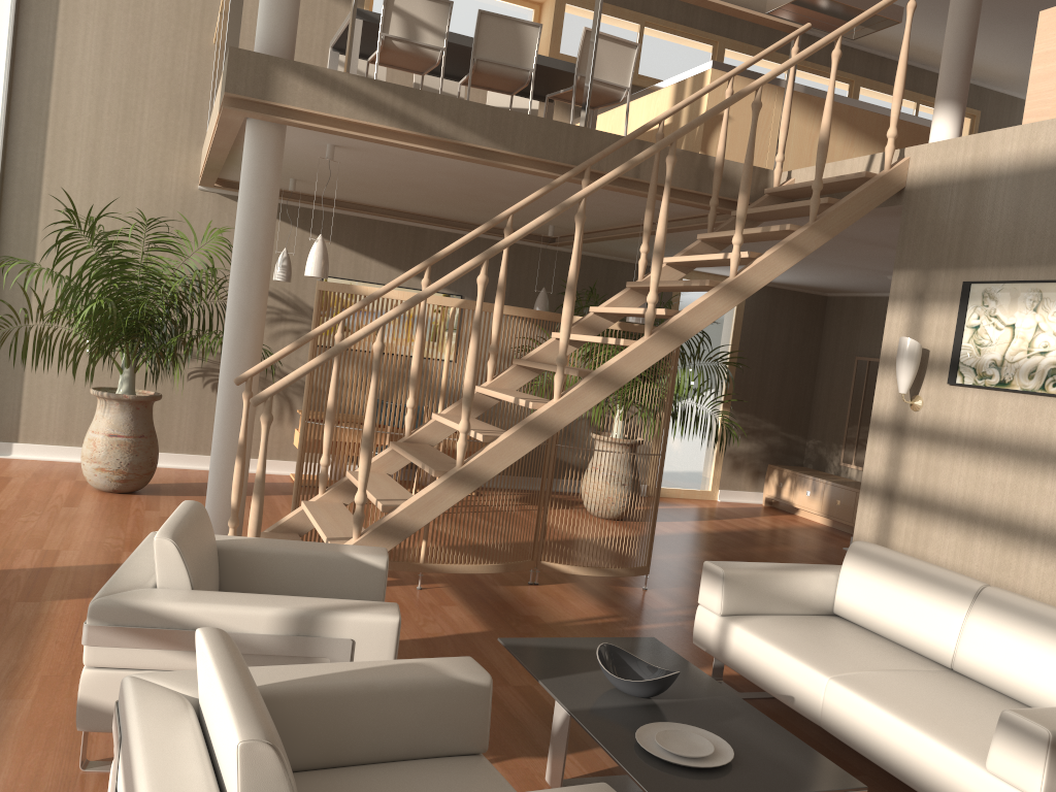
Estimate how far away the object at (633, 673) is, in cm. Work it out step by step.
Edge pixels: (596, 649), (674, 681)
Physical size ≈ 29.0 cm
Apparent size = √((674 - 596)² + (681 - 649)²) = 84 px
Focal length ≈ 910 px
Distance from the camera = focal length × physical size / apparent size = 910 × 29.0 / 84 = 314.2 cm
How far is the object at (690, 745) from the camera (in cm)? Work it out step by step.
Edge pixels: (635, 733), (733, 757)
Physical size ≈ 30.3 cm
Apparent size = √((733 - 635)² + (757 - 733)²) = 101 px
Distance from the camera = focal length × physical size / apparent size = 910 × 30.3 / 101 = 273.0 cm
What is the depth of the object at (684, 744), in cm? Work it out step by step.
Edge pixels: (654, 737), (714, 749)
Physical size ≈ 18.3 cm
Apparent size = √((714 - 654)² + (749 - 737)²) = 61 px
Distance from the camera = focal length × physical size / apparent size = 910 × 18.3 / 61 = 273.0 cm
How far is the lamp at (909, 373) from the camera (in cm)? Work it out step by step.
Edge pixels: (911, 338), (912, 410)
Physical size ≈ 35.3 cm
Apparent size = √((912 - 911)² + (410 - 338)²) = 72 px
Distance from the camera = focal length × physical size / apparent size = 910 × 35.3 / 72 = 446.2 cm
